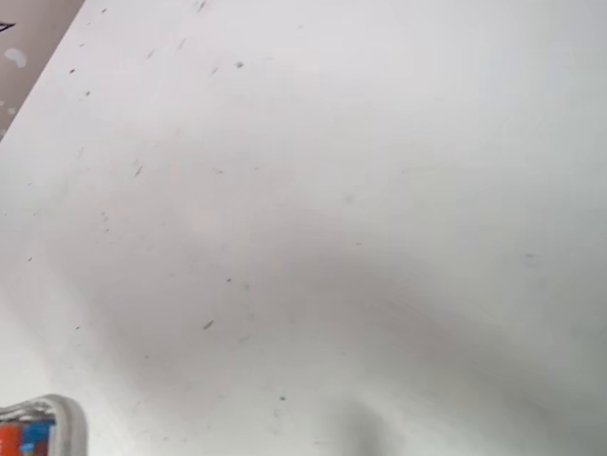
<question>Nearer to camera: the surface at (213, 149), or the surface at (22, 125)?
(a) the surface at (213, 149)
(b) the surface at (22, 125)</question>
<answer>a</answer>
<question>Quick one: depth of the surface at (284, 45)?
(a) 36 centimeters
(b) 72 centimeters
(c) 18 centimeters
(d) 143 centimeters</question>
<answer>a</answer>
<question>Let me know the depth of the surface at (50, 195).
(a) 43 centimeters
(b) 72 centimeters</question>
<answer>a</answer>
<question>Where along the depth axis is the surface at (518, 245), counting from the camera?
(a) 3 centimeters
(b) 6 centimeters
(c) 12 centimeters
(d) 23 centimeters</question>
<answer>d</answer>
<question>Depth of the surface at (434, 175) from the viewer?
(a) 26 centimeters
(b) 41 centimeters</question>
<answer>a</answer>
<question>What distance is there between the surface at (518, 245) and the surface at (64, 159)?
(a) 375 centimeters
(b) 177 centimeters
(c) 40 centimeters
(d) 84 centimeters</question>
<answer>c</answer>
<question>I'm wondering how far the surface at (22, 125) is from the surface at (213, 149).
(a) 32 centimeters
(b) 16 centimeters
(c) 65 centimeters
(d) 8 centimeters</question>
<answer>a</answer>
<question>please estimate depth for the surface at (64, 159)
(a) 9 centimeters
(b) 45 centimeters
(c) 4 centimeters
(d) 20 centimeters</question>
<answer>b</answer>
